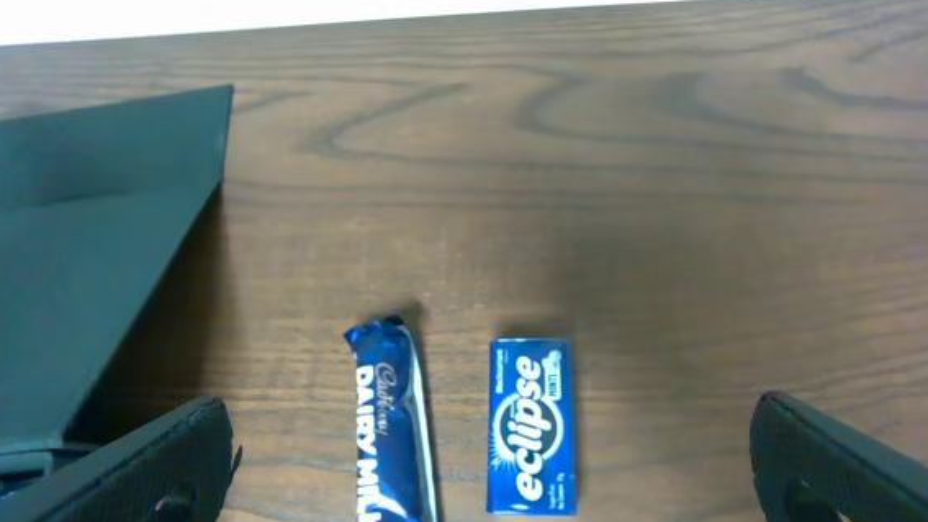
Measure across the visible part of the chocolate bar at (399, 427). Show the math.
Physical size ≈ 3.7 cm
Edge pixels: (356, 430), (430, 426)
Apparent size = sqrt((430 - 356)^2 + (430 - 426)^2) = 74 px
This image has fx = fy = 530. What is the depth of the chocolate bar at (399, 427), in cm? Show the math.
Depth = focal length * physical size / apparent size = 530 * 3.7 / 74 = 26.5 cm
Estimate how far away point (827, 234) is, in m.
0.287
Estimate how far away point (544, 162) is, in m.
0.322
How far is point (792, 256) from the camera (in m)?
0.284
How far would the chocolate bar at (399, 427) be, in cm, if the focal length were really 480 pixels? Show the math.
Depth = focal length * physical size / apparent size = 480 * 3.7 / 74 = 24.0 cm
